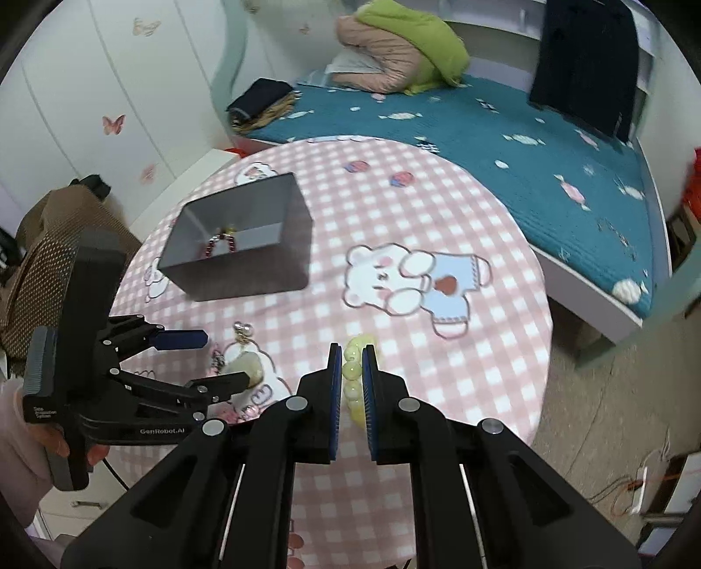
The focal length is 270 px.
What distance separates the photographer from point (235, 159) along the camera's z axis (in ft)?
3.483

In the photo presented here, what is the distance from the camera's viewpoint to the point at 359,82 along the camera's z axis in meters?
1.088

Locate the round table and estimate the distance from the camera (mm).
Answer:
(394, 210), 279 mm

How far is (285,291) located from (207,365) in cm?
10.8

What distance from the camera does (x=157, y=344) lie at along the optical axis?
0.601 ft

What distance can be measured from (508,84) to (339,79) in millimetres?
980

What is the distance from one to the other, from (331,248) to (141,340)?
0.197 meters

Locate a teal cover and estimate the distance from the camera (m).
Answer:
(504,127), 0.799 m

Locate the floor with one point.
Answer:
[614,394]

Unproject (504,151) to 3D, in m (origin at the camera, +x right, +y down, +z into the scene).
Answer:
(0.514, -0.445, 0.716)

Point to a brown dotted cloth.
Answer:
(53, 245)

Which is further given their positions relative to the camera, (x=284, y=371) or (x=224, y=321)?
(x=224, y=321)

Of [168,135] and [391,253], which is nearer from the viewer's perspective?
[391,253]

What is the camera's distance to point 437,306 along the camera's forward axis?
8.52 inches

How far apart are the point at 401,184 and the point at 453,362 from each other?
208 millimetres

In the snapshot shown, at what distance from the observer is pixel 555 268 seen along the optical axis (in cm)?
53.3

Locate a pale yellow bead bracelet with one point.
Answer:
(353, 372)

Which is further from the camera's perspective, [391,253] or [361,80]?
[361,80]

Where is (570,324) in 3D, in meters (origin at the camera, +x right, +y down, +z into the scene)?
(0.878, 0.157, 0.803)

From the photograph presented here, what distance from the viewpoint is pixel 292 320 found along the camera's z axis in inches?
9.28

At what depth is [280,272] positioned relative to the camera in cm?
22.6

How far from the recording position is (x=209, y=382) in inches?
6.13
